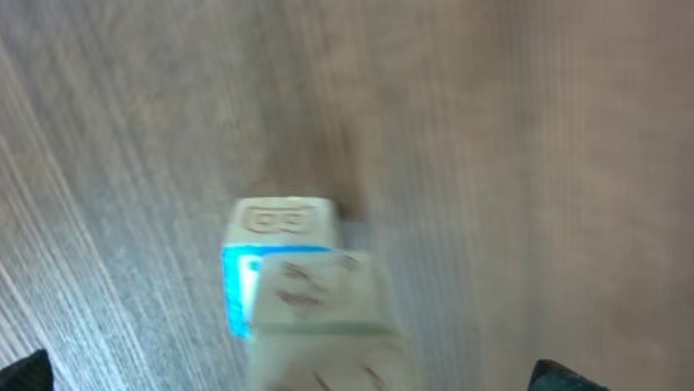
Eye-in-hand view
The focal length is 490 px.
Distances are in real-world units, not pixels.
distance from pixel (64,199) to pixel (462,261) is roughly 5.1 inches
Pixel (118,390) lies at roughly 7.1 inches from the camera.
Pixel (335,332) is at a depth of 3.9 inches.
The vector from pixel (118,390) to pixel (99,134) has a length of 4.1 inches.
